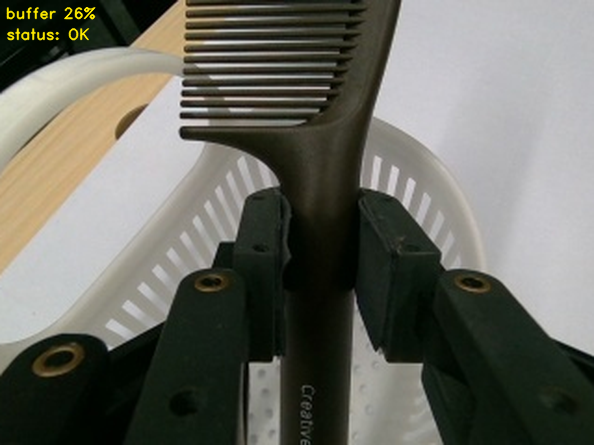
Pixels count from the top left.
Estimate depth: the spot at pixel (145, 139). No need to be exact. 269 mm
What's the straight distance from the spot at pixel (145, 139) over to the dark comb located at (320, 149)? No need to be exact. 210 mm
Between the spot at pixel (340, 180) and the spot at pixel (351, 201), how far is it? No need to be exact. 6 mm
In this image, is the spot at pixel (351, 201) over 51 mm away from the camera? yes
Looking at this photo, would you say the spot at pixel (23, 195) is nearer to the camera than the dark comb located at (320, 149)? no
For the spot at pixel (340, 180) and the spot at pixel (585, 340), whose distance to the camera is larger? the spot at pixel (585, 340)
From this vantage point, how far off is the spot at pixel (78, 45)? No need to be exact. 1532 mm
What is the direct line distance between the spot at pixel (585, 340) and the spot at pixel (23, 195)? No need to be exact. 346 mm
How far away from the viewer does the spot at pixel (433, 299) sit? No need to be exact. 79 mm
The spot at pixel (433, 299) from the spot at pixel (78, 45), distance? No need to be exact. 1832 mm
